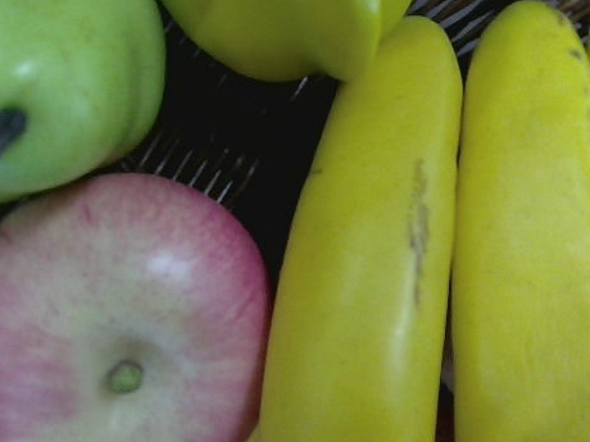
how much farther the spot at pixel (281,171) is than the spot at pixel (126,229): 8 cm.
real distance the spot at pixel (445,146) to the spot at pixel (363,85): 3 cm.
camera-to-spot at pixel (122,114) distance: 12 cm.
